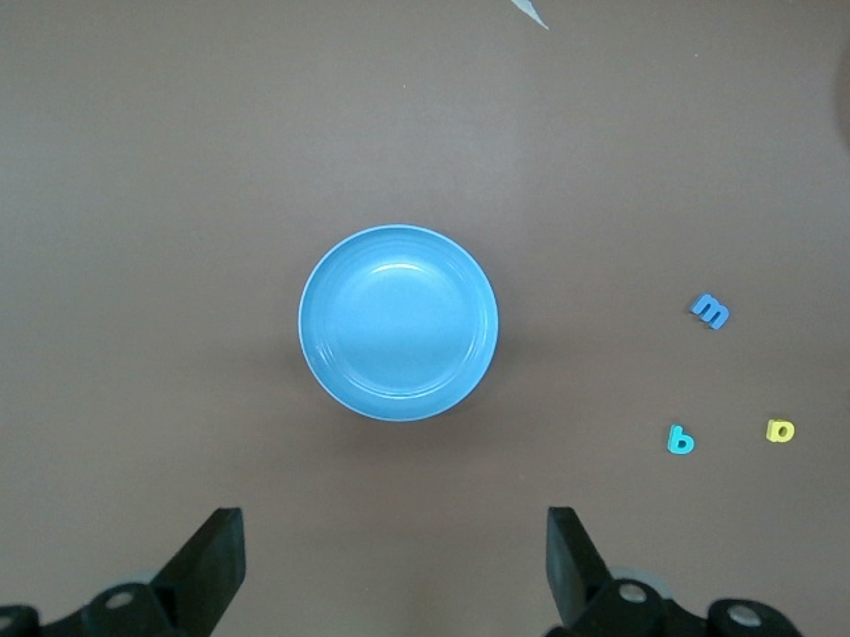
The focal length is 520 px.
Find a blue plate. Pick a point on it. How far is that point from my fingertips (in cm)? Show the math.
Where the fingertips would meet: at (396, 518), depth ≈ 16.4 cm
Blue plate: at (396, 315), depth ≈ 52.8 cm
Ahead = object depth − fingertip depth = 52.8 − 16.4 = 36.4 cm
Right of the fingertips ≈ -2.3 cm
Down from the fingertips ≈ -7.2 cm
Distance = √(ahead² + right² + down²) = √(36.4² + (-2.3)² + (-7.2)²) = 37.2 cm
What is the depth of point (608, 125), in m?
0.51
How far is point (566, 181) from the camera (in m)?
0.51
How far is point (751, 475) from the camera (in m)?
0.57
